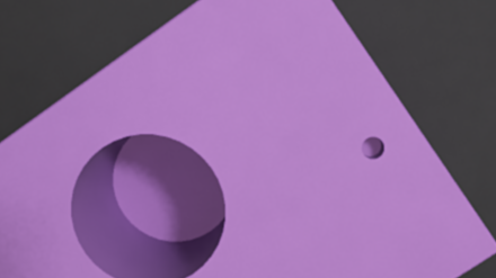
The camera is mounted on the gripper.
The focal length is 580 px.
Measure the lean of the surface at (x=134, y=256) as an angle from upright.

0 degrees.

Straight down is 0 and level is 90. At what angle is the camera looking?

8 degrees.

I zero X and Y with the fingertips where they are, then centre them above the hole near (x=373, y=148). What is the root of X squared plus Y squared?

64 mm.

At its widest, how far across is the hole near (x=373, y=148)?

6 mm.

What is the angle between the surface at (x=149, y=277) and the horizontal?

90 degrees.

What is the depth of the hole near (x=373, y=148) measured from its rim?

5 mm.

